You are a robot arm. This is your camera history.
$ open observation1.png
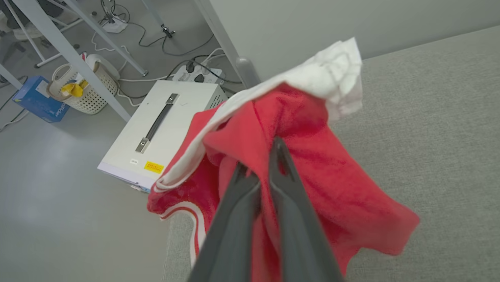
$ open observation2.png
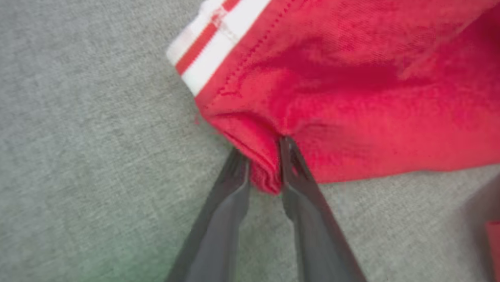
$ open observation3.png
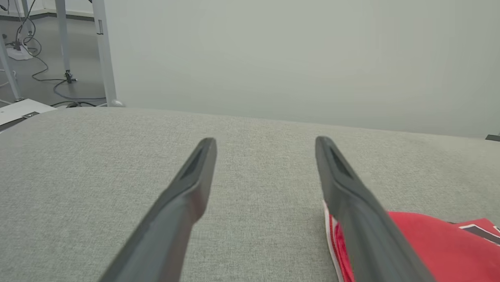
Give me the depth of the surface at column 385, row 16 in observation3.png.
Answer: Roughly 54.5 cm.
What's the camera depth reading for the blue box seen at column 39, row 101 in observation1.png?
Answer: 101.9 cm or so.
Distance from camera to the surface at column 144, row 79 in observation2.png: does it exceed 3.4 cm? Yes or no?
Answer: yes
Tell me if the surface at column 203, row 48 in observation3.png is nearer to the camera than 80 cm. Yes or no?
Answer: yes
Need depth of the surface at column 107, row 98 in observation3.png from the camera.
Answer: 64.2 cm or so.
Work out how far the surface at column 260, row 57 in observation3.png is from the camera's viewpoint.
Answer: Roughly 59.3 cm from the viewpoint.
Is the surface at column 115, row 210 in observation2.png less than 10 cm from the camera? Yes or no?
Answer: yes
